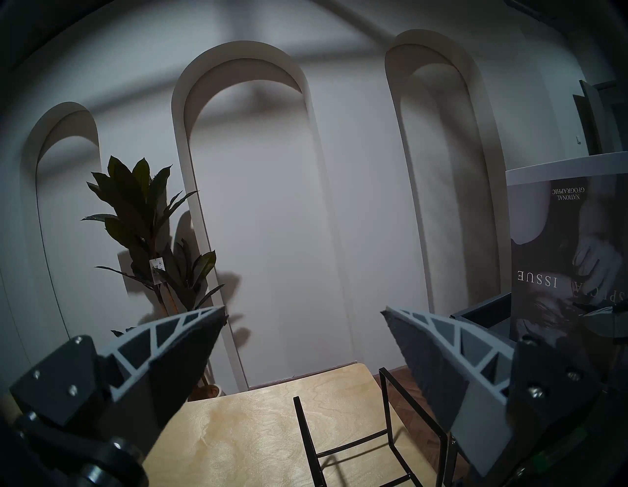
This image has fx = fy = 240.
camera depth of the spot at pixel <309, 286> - 1.6 metres
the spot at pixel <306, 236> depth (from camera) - 1.6 metres
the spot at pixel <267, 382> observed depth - 1.6 metres
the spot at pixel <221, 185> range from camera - 1.5 metres
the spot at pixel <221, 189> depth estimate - 1.5 metres
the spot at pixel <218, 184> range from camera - 1.5 metres
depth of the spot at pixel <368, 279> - 1.4 metres
